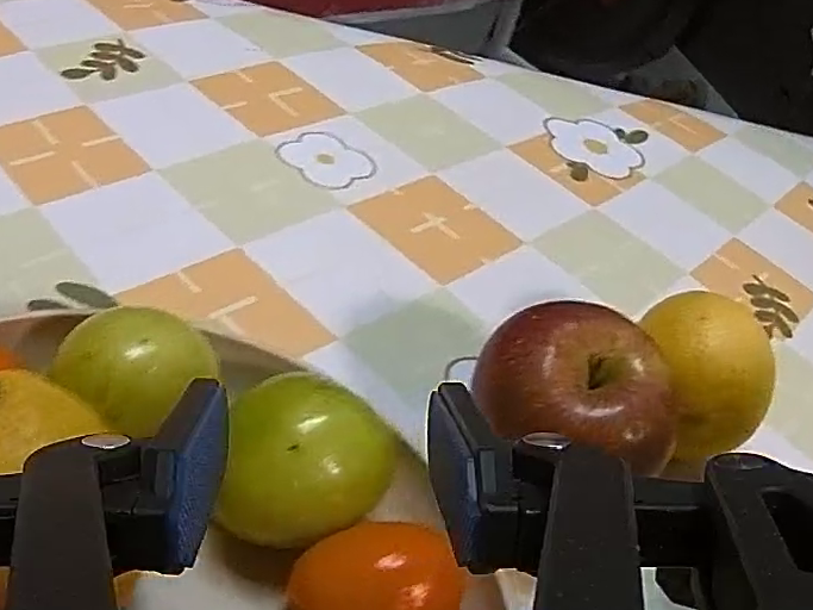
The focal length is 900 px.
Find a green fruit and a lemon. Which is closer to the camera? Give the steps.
Green fruit: at (311, 459), depth ~ 20.8 cm
Lemon: at (720, 362), depth ~ 26.1 cm
Depths: 20.8 < 26.1
Answer: green fruit
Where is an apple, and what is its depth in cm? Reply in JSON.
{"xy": [568, 367], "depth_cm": 23.9}
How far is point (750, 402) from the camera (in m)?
0.261
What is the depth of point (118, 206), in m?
0.337
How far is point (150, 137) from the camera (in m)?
0.380
